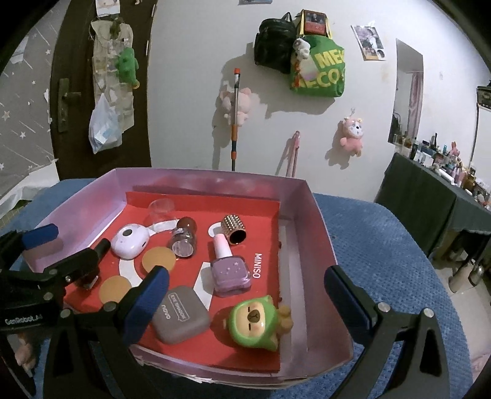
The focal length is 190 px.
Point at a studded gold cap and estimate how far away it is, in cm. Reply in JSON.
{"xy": [232, 226], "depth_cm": 21.7}
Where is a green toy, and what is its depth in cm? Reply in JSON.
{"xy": [256, 323], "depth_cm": 11.4}
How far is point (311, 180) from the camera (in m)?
1.256
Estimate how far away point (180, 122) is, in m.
1.139
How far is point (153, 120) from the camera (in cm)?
114.3
